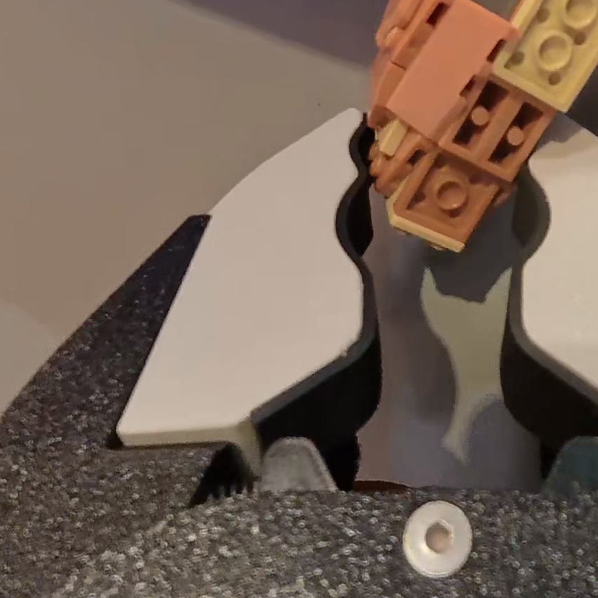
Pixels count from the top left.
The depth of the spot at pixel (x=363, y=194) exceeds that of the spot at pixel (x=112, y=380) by 2.1 centimeters.
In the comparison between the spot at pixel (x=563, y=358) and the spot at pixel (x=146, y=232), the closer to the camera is the spot at pixel (x=563, y=358).
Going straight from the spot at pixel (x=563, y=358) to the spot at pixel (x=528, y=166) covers 4.1 centimeters.
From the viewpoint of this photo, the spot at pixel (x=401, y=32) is 9.1 centimeters away.
